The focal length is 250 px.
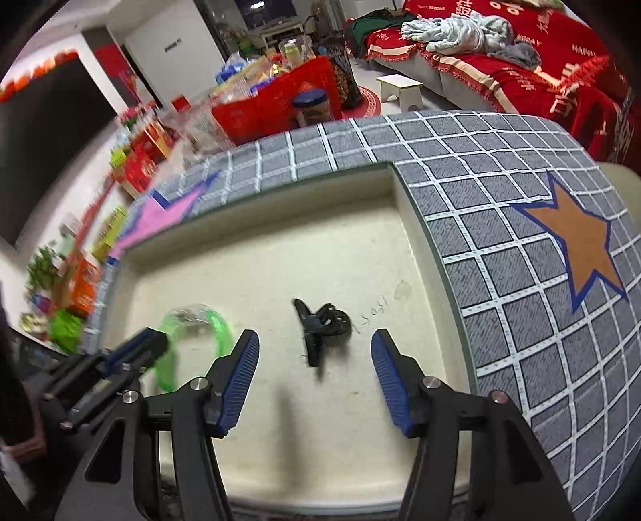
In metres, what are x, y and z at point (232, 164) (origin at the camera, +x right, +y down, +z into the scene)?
(-0.110, -0.149, 0.297)

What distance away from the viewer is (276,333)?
0.159m

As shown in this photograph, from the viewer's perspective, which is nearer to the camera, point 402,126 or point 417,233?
point 417,233

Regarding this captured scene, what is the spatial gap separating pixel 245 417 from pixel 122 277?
0.674ft

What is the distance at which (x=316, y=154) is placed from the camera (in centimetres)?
25.7

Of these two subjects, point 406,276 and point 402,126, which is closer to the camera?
point 406,276

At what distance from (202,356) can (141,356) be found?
0.048 meters

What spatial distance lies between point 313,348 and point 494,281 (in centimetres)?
13.0

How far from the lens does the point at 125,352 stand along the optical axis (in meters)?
0.127

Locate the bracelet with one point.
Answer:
(218,325)

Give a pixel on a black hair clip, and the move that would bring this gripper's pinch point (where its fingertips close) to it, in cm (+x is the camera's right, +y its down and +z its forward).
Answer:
[321,325], offset (0.3, -0.8, 0.9)

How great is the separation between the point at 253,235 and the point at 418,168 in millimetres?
165

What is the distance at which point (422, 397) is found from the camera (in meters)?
0.069

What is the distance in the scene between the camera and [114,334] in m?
0.188

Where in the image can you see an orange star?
(577, 249)

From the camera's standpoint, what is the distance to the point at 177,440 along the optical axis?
0.162 ft

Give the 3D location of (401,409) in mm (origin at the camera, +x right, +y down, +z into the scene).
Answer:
(30, 46, 71)

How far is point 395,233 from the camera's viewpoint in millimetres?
174

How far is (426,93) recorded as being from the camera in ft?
3.891

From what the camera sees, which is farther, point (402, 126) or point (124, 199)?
point (124, 199)
